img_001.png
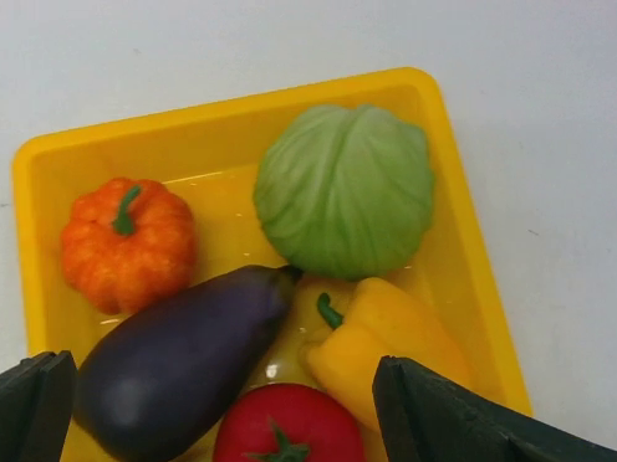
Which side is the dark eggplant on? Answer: Left
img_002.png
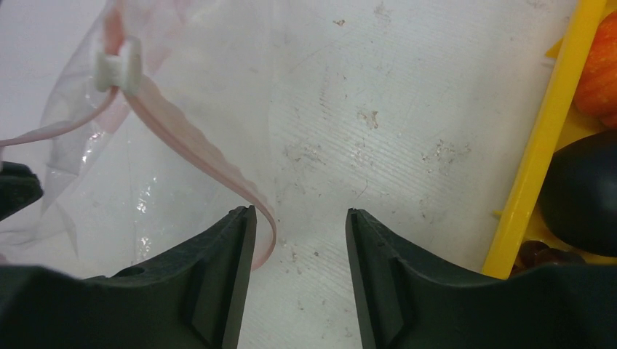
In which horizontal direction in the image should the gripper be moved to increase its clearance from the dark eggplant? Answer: Left
